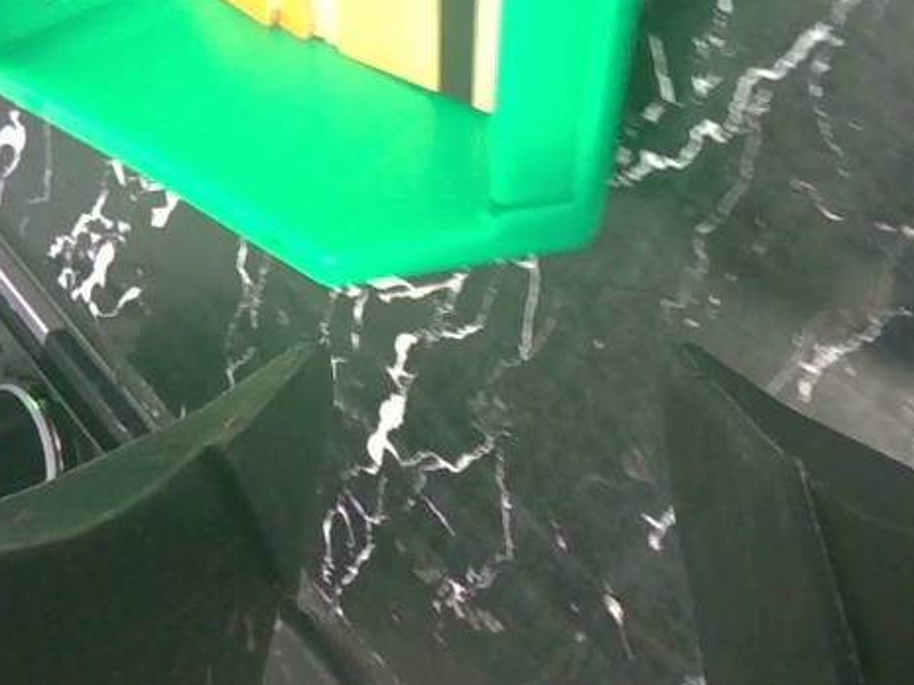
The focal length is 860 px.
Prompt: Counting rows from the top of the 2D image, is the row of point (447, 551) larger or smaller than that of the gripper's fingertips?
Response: Larger

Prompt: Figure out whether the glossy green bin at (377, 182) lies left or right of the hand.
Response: Left

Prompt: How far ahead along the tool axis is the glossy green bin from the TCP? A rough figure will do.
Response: About 63 mm

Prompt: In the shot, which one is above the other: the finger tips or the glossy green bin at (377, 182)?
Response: The glossy green bin at (377, 182)

